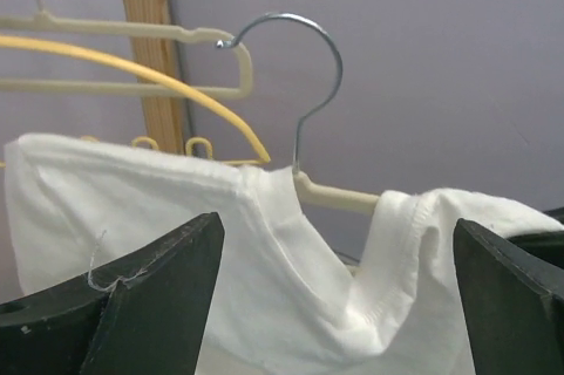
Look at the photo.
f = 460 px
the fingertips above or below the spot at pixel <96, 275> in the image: Above.
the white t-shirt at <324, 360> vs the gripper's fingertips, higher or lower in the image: Lower.
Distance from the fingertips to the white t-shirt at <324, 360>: 13.0 centimetres.
